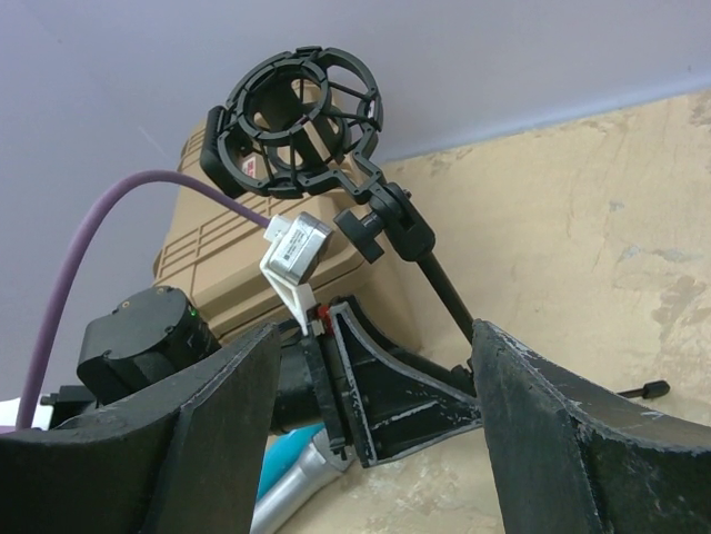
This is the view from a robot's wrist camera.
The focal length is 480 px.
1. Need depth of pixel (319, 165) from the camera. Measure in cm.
27.5
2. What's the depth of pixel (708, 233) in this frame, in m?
0.458
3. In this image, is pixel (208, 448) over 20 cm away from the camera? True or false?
False
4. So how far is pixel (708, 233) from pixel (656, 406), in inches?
7.6
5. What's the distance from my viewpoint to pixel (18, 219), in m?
0.776
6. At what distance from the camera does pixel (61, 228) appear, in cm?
82.9
